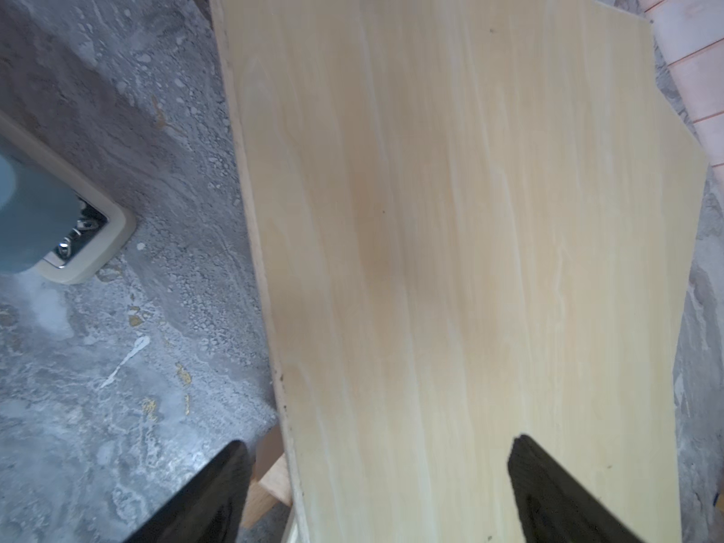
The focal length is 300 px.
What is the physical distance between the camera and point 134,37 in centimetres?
15.2

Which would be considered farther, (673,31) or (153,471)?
(673,31)

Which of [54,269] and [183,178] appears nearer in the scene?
[54,269]

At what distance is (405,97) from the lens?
0.14 m

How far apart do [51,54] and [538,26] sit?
0.766ft

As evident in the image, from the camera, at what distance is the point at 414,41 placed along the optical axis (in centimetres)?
13.7

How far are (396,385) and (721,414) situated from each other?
506 mm

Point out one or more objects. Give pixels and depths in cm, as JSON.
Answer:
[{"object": "top board", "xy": [470, 236], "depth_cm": 14.9}]

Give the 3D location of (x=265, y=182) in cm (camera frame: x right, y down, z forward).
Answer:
(-3.4, -3.0, 11.3)

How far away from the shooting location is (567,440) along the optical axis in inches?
6.90

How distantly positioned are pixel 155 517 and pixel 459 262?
13.4 centimetres

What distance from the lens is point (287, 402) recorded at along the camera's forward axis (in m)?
0.12

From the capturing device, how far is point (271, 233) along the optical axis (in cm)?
11.4

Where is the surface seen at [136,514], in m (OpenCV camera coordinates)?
(-0.111, 0.112, 0.155)

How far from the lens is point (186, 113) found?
15.9 cm

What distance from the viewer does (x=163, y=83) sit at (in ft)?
0.51

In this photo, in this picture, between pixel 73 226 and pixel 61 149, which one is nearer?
pixel 73 226

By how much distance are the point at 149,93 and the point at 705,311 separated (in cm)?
55.1
